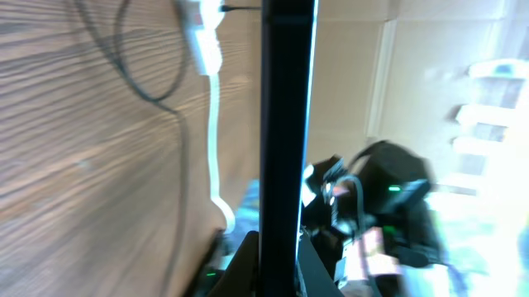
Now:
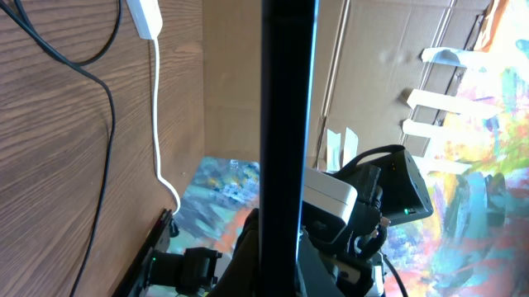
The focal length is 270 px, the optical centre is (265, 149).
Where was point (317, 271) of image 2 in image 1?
on the gripper
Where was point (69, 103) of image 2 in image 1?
[149, 132]
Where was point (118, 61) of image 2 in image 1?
[184, 95]
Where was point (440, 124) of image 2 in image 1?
[499, 140]
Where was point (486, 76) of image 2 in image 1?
out of view
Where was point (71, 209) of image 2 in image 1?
[148, 223]
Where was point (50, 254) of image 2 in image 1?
[132, 260]
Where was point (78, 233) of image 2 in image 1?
[152, 244]
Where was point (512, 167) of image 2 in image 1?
out of view
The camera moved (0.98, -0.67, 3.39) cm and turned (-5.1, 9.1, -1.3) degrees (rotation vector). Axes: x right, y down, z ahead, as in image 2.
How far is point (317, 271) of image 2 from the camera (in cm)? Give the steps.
Same point in image 1: it moves with the camera, so can't triangulate
Depth by eye ≈ 6.7 cm
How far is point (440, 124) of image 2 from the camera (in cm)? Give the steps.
Same point in image 1: (499, 140)
Lens distortion: small
With the camera's turn undone = (499, 140) rotated by (5.1, -9.1, 1.3) degrees = (434, 122)
Parallax in x = 434 - 440 = -6 px, too small to triangulate
Depth by eye ≈ 96.7 cm
